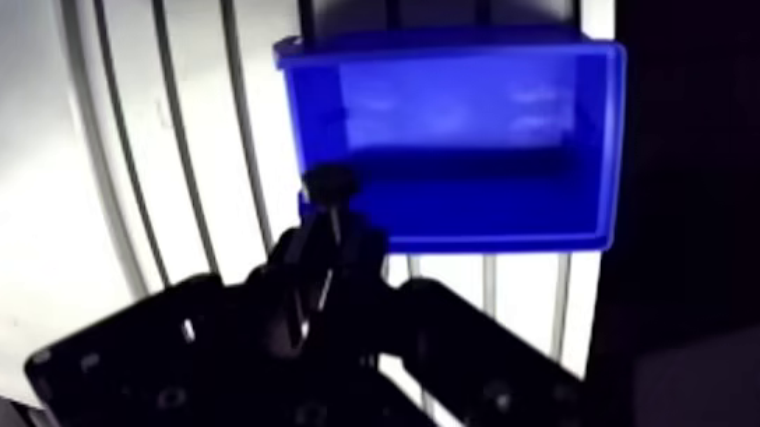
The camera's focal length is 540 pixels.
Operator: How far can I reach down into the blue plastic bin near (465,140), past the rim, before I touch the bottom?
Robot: Roughly 7.4 centimetres.
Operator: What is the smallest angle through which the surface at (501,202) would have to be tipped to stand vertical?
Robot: Roughly 4°.
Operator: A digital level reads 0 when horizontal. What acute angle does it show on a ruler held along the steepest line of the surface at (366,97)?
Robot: Roughly 0°.
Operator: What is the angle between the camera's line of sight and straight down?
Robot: Roughly 29°.
